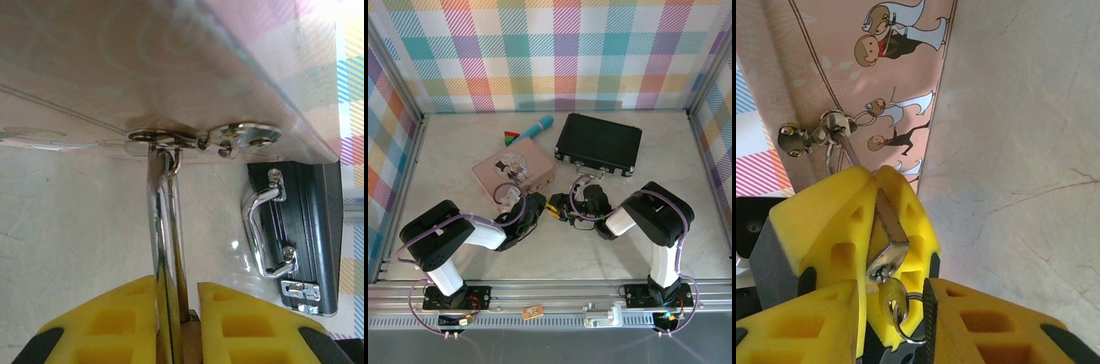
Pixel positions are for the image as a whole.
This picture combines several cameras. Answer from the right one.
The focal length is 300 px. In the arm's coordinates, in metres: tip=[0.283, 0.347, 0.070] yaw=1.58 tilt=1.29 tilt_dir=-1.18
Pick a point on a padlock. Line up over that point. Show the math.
Padlock: at (891, 227)
Going straight down, the gripper lands at: (1046, 245)
Offset right in the image ≈ -0.017 m
Offset up in the image ≈ 0.010 m
Image right, in the arm's axes = (cos(yaw), sin(yaw)) = (cos(1.58), sin(1.58)) = (-0.009, 1.000)
Image up, in the arm's axes = (-sin(yaw), cos(yaw)) = (-1.000, -0.009)
Move = offset right * image right + offset up * image up = -0.017 * (-0.009, 1.000) + 0.010 * (-1.000, -0.009) = (-0.010, -0.017) m
Target = tip + move = (0.283, 0.347) + (-0.010, -0.017) = (0.273, 0.330) m
Length of the move = sqrt((-0.010)^2 + (-0.017)^2) = 0.01972 m
Lined up before the move (within 0.02 m)? 0.01972 < 0.02, so yes
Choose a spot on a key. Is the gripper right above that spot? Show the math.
Key: at (896, 292)
Going straight down, the gripper lands at: (1046, 245)
Offset right in the image ≈ -0.004 m
Offset up in the image ≈ -0.010 m
Image right, in the arm's axes = (cos(yaw), sin(yaw)) = (cos(1.58), sin(1.58)) = (-0.009, 1.000)
Image up, in the arm's axes = (-sin(yaw), cos(yaw)) = (-1.000, -0.009)
Move = offset right * image right + offset up * image up = -0.004 * (-0.009, 1.000) + (-0.010) * (-1.000, -0.009) = (0.010, -0.004) m
Target = tip + move = (0.283, 0.347) + (0.010, -0.004) = (0.293, 0.343) m
Length of the move = sqrt(0.010^2 + (-0.004)^2) = 0.011 m
Lined up (within 0.02 m)? 0.011 < 0.02, so yes
